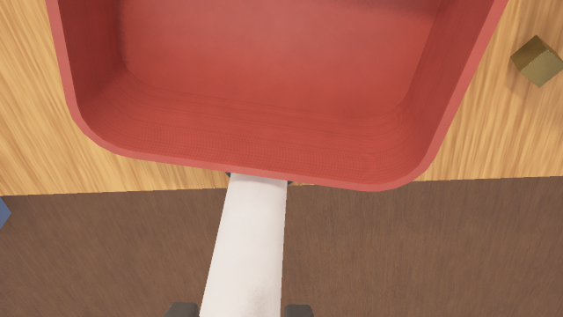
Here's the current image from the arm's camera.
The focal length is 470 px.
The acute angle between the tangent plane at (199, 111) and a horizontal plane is 90 deg.
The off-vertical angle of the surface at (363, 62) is 90 deg.
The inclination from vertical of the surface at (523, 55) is 0 deg.
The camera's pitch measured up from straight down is 41 deg.
